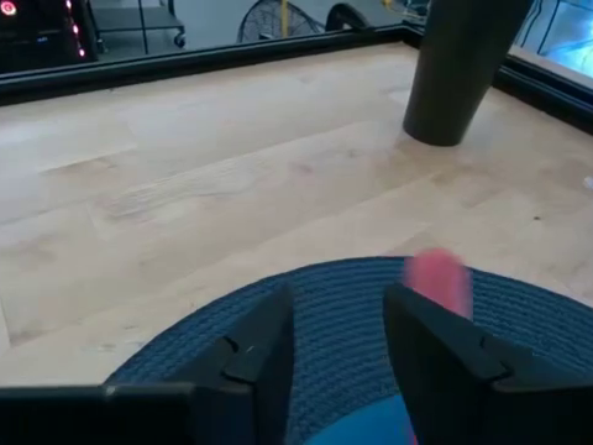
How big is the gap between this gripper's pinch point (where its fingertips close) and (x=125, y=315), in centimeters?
15.1

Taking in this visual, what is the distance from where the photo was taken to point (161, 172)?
309mm

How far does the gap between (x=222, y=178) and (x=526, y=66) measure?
1.484 feet

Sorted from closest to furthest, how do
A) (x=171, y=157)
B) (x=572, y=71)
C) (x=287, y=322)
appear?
(x=287, y=322) → (x=171, y=157) → (x=572, y=71)

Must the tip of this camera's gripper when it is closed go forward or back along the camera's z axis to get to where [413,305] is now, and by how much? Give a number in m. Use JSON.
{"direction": "back", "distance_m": 0.021}

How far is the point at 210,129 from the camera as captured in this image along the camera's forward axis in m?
0.363

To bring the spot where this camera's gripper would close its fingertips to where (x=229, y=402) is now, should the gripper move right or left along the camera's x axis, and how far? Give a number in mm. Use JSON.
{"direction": "left", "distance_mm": 18}

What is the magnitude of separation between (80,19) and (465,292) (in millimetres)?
2514

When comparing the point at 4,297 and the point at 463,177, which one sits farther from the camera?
the point at 463,177

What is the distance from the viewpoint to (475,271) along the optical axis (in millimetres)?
264

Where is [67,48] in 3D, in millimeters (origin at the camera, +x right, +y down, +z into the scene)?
(-1231, -933, 2145)

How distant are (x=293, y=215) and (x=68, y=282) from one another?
0.482ft

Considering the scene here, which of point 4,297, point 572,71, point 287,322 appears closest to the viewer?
point 287,322

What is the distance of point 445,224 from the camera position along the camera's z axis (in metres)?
0.299

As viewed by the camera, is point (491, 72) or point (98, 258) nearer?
point (98, 258)

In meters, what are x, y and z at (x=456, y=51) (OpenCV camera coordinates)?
(0.130, -0.139, 0.325)

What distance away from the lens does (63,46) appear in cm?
212.8

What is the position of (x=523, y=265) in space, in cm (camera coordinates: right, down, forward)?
(15.8, 3.0, 27.7)

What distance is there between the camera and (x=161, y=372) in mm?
191

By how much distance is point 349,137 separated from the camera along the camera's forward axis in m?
0.377

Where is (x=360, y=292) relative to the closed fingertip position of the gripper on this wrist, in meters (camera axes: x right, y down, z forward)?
(0.028, 0.022, 0.132)

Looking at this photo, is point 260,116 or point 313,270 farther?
point 260,116

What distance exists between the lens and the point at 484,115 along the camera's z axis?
0.447 meters

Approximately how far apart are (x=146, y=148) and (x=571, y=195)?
0.367 meters

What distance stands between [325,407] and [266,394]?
137 millimetres

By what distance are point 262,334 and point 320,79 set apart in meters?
0.438

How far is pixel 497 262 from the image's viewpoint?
10.83 inches
